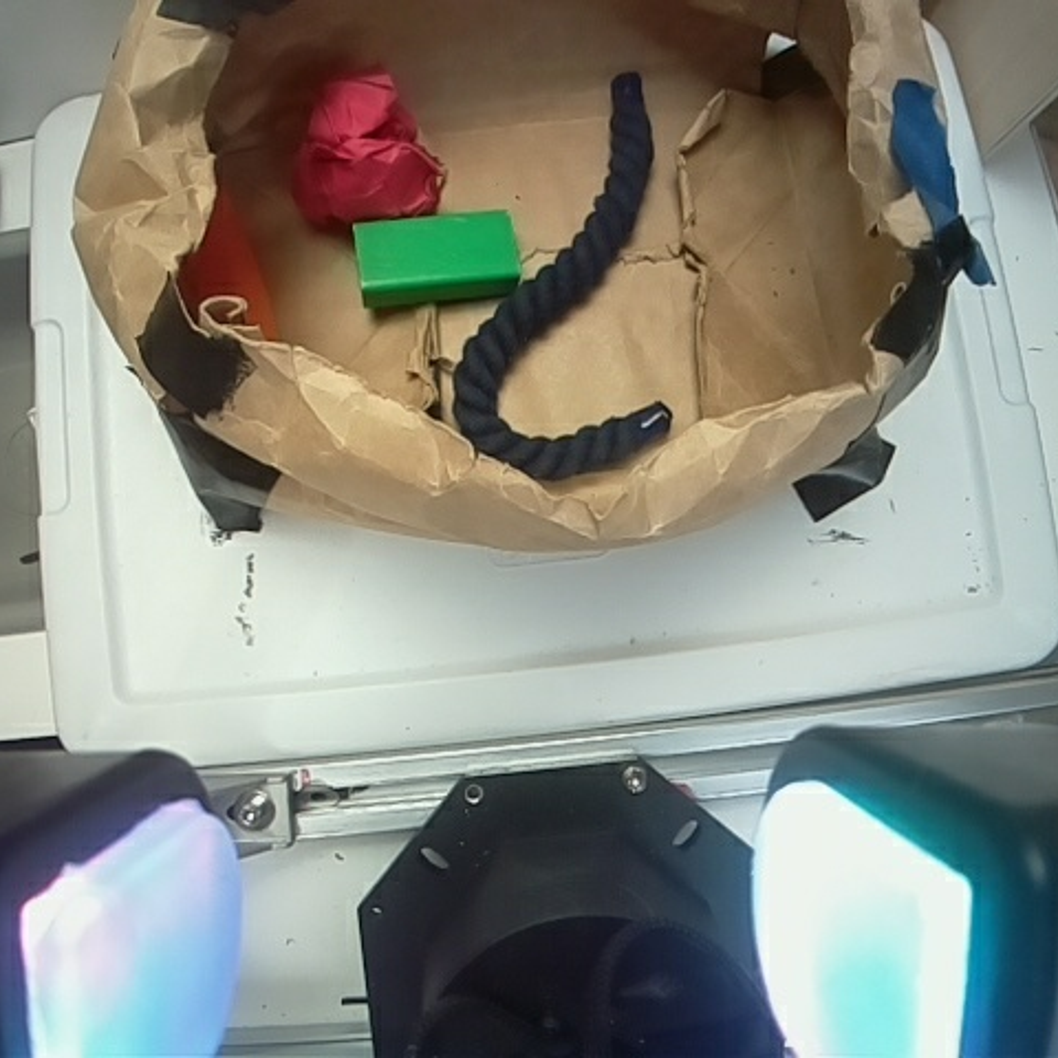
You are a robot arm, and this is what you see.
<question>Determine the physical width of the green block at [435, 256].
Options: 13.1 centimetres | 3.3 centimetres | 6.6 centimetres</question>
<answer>3.3 centimetres</answer>
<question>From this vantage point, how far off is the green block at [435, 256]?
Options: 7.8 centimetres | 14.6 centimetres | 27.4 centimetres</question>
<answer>27.4 centimetres</answer>
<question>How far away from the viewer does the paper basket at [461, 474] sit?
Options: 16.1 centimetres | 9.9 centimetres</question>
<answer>16.1 centimetres</answer>
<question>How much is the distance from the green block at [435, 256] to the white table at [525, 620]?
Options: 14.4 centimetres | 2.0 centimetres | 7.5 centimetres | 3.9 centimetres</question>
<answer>14.4 centimetres</answer>
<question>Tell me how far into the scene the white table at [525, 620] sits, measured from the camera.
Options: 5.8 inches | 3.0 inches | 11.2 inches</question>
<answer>11.2 inches</answer>
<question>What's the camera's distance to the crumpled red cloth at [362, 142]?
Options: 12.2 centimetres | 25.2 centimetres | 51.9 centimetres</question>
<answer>25.2 centimetres</answer>
